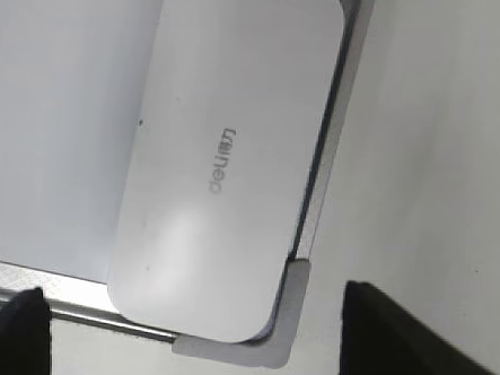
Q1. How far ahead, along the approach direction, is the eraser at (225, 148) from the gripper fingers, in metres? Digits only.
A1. 0.092

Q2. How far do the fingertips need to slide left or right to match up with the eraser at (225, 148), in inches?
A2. right: 0.5

